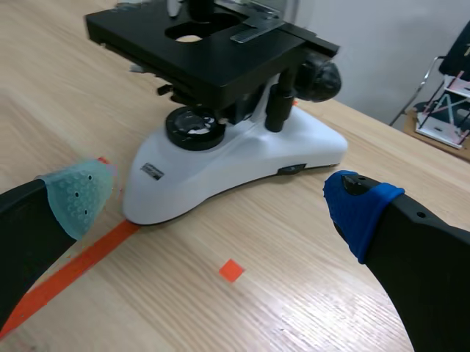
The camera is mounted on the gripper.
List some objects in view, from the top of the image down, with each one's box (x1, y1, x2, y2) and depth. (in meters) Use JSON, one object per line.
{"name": "white and black microscope", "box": [86, 0, 347, 224], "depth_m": 0.190}
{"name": "orange tape strip", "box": [0, 221, 140, 339], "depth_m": 0.246}
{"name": "orange square sticker", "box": [219, 259, 244, 282], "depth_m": 0.286}

